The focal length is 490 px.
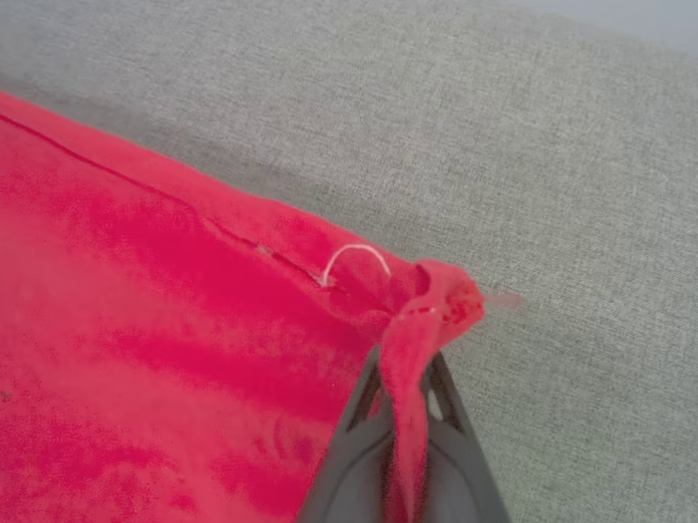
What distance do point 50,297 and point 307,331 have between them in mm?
93

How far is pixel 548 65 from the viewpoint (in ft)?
0.738

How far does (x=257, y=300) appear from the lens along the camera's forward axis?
17.3 centimetres

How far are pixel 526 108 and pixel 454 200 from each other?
6.0 centimetres

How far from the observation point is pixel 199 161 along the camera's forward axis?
0.212m

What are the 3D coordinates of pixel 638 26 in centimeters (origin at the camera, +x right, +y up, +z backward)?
(24.1, 19.7, -39.0)

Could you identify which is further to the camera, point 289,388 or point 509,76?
point 509,76

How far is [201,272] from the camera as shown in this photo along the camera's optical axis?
17.9cm

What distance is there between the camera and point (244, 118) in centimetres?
21.9

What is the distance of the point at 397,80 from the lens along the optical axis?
224mm

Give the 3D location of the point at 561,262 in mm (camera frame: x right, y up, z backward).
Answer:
(84, 0, -188)

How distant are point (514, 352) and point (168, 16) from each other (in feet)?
0.723

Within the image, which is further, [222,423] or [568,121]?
[568,121]

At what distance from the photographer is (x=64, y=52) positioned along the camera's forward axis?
0.240 metres

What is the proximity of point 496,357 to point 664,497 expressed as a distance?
0.075 meters

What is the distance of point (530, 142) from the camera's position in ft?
0.684
